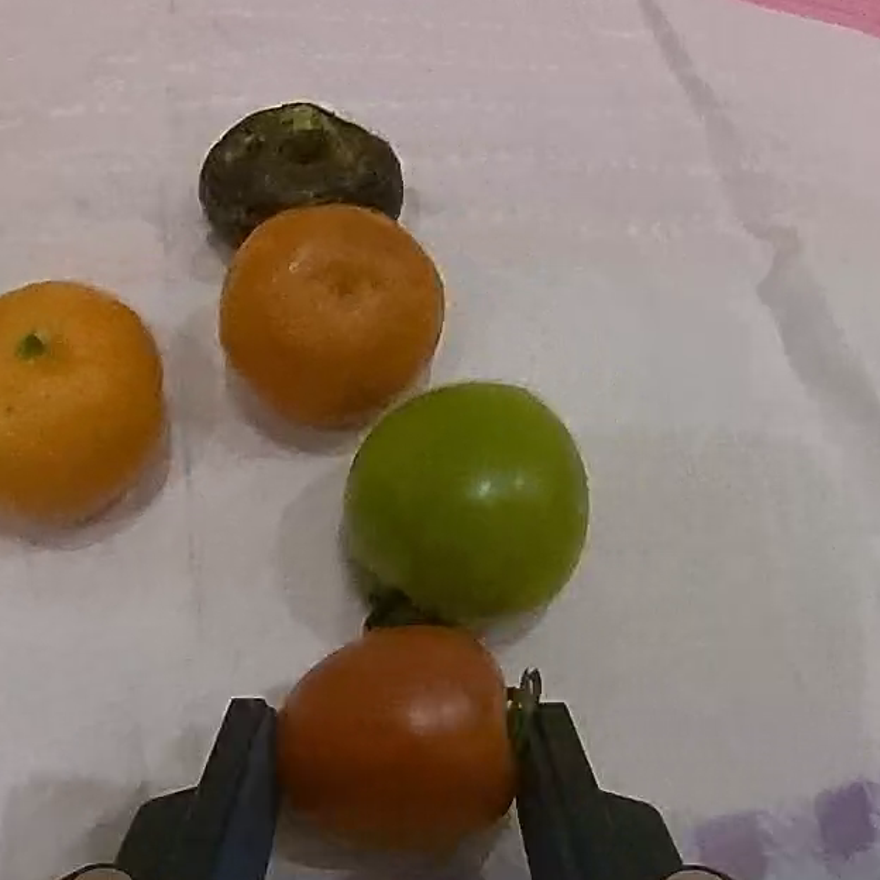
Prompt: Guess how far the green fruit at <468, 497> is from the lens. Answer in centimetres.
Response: Approximately 11.8 cm.

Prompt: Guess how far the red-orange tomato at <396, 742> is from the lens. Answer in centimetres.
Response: Approximately 10.8 cm.

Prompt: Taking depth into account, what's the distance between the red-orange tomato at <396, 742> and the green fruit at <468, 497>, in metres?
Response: Approximately 0.034 m.

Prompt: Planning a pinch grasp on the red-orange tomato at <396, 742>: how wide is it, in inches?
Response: Approximately 1.2 in.

